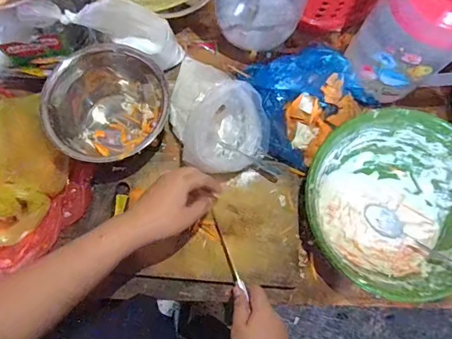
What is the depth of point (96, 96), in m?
0.54
